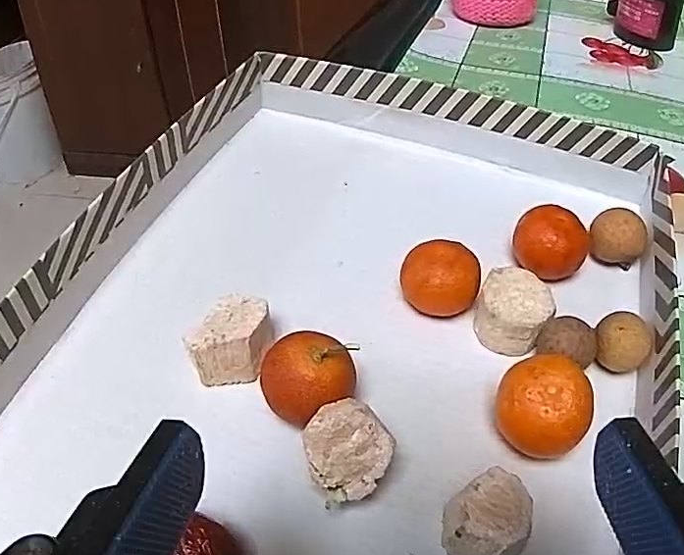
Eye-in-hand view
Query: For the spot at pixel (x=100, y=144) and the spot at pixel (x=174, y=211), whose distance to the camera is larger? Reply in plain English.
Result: Of the spot at pixel (x=100, y=144) and the spot at pixel (x=174, y=211), the one with the larger depth is the spot at pixel (x=100, y=144).
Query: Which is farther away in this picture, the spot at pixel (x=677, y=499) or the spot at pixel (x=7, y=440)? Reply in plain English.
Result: Seen from the camera, of the spot at pixel (x=677, y=499) and the spot at pixel (x=7, y=440) the further one is the spot at pixel (x=7, y=440).
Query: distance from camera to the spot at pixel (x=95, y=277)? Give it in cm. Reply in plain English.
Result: In camera coordinates, the spot at pixel (x=95, y=277) has a depth of 23.9 cm.
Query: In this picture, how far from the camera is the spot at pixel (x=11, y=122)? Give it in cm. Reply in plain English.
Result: From the viewpoint of this photo, the spot at pixel (x=11, y=122) is 158.6 cm away.
